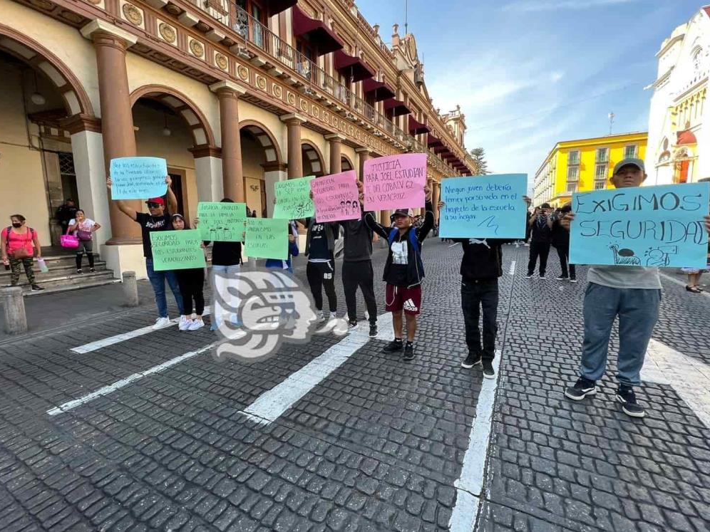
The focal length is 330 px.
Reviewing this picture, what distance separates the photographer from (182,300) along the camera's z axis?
5168 mm

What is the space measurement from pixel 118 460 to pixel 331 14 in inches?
827

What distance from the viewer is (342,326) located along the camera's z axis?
5.20 m

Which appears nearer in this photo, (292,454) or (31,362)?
(292,454)

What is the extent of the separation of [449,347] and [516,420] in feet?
5.27

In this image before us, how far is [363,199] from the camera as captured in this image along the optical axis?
4561 millimetres

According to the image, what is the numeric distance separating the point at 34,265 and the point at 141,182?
5.78 metres

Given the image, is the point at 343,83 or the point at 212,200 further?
the point at 343,83

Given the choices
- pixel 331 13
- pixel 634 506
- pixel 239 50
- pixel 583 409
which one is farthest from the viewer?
pixel 331 13

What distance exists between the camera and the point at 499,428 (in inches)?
102

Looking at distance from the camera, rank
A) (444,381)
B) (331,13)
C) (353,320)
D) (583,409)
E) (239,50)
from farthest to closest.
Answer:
(331,13)
(239,50)
(353,320)
(444,381)
(583,409)

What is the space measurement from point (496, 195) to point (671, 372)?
2613mm

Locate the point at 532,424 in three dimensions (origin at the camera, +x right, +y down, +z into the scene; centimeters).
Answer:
(141, 126, 264)

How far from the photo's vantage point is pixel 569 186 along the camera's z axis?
222 ft

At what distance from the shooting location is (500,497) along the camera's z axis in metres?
1.95

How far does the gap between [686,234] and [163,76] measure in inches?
480

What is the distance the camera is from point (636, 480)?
2064 millimetres

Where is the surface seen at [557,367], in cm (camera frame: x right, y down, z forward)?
(220, 111, 363)

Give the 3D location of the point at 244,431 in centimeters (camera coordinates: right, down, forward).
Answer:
(-88, 132, 261)

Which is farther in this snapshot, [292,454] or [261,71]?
[261,71]

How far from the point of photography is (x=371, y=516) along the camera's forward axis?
184 centimetres

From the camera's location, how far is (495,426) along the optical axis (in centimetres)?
262

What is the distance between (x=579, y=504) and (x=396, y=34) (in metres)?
34.2
